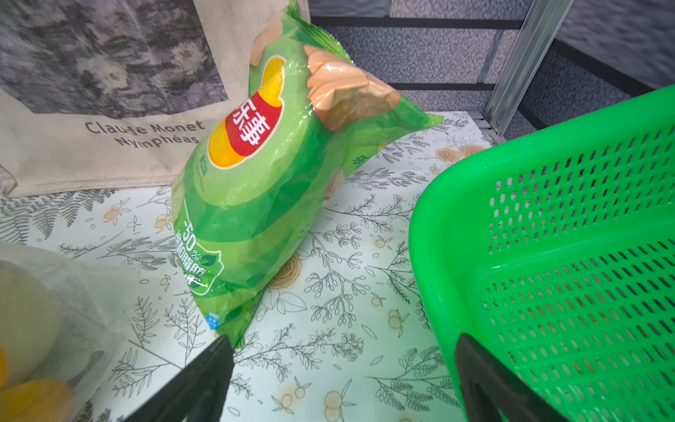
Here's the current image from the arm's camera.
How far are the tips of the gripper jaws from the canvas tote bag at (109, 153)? I estimate 32.0 centimeters.
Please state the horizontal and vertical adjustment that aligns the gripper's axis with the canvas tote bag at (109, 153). Aligning the claw with the canvas tote bag at (109, 153) in the gripper frame takes 25.5 centimeters to the left and 2.7 centimeters up.
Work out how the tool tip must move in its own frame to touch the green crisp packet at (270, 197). Move 4.3 centimeters to the left, 3.2 centimeters up and 6.7 centimeters forward.
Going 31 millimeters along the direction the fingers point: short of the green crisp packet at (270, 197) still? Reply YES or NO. YES
